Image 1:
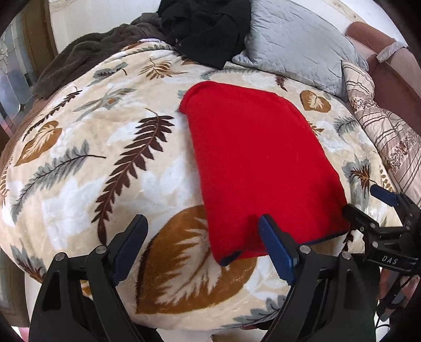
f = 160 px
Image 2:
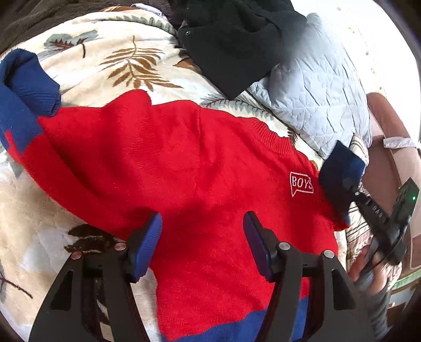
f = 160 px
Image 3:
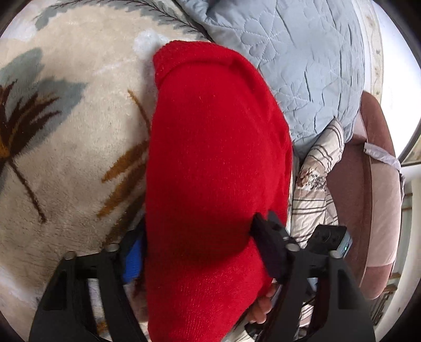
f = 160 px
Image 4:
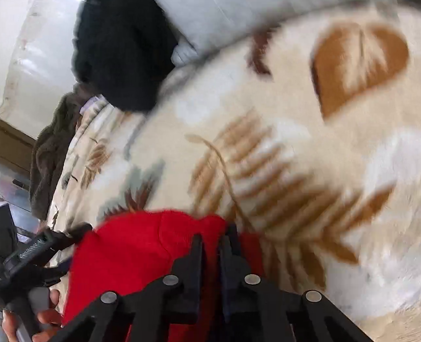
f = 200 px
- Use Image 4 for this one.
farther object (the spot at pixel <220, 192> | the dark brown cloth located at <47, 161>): the dark brown cloth located at <47, 161>
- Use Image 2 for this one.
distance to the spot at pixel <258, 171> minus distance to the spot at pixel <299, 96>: -77 mm
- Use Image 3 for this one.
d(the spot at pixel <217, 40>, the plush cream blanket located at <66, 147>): 224 mm
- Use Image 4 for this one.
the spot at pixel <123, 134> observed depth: 343 mm
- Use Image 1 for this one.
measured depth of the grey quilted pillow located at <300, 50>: 357 mm
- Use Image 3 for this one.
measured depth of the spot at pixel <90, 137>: 84 mm
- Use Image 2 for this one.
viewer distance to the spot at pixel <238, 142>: 218 mm
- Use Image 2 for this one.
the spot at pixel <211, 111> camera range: 204 mm
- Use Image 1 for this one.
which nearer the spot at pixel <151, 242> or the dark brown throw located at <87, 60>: the spot at pixel <151, 242>
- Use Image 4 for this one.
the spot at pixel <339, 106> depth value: 125 mm
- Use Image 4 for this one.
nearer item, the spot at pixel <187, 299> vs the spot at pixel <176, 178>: the spot at pixel <187, 299>
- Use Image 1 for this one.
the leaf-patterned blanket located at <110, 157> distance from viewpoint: 205 mm
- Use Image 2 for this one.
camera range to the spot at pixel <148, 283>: 106 mm
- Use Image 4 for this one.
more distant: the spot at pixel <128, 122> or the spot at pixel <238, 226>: the spot at pixel <128, 122>
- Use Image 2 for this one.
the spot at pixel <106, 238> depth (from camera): 105 mm
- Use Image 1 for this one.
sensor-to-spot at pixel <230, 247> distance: 115 mm
